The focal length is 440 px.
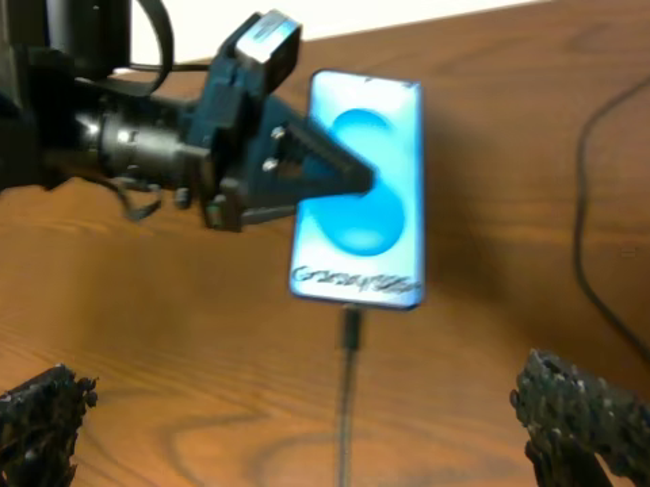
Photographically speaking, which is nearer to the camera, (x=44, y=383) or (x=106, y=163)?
(x=44, y=383)

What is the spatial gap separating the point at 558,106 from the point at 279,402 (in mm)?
403

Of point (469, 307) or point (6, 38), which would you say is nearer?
point (6, 38)

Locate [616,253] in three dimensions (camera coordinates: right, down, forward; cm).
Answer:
(23.5, 0.8, 37.5)

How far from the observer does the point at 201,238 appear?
0.514 meters

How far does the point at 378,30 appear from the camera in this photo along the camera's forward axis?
2.024 ft

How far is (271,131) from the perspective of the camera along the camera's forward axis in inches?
9.71

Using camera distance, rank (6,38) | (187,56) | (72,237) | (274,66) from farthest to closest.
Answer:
(187,56) → (72,237) → (274,66) → (6,38)

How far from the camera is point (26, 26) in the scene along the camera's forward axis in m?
0.202

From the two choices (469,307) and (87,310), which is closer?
(469,307)

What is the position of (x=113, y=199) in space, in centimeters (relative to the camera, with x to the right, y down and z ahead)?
(-30.2, -6.3, 60.1)

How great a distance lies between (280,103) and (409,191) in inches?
3.63

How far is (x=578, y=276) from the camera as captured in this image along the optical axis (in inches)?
14.68

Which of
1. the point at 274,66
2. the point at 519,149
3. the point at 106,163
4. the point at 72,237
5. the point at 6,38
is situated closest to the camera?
the point at 6,38

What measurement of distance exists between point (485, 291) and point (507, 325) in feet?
0.110

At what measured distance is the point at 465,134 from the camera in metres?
0.482

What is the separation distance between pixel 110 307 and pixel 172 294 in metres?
0.085

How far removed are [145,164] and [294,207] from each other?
0.290ft

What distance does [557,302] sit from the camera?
1.205 feet

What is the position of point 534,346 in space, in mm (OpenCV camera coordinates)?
(161, 80, 355)

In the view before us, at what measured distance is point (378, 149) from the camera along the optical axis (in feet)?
0.938

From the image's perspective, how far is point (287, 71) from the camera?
302 millimetres

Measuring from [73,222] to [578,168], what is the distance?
2.037ft
